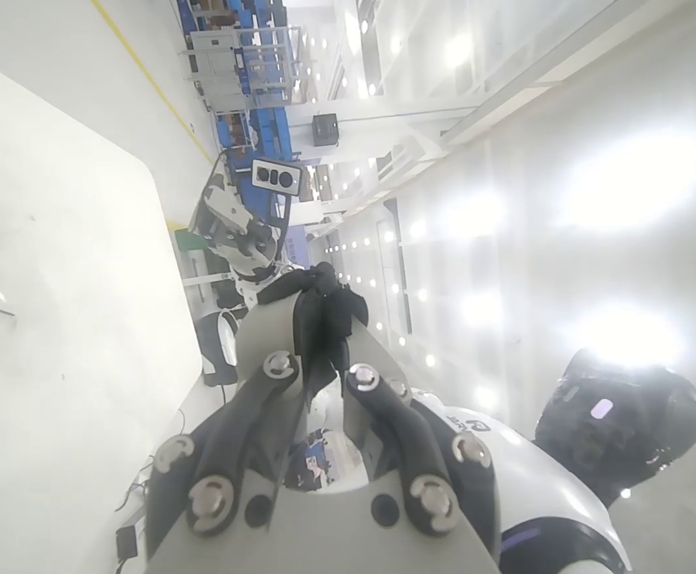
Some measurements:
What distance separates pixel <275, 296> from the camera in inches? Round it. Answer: About 5 inches.
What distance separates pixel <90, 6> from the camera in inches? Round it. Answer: About 75 inches.
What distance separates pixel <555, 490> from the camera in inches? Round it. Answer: About 15 inches.
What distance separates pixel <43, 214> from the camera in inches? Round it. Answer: About 15 inches.
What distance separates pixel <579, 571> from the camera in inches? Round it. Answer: About 12 inches.
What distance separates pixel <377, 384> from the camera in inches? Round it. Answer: About 3 inches.
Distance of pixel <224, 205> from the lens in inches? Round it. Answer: About 10 inches.
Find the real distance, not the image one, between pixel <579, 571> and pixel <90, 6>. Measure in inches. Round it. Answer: About 129 inches.
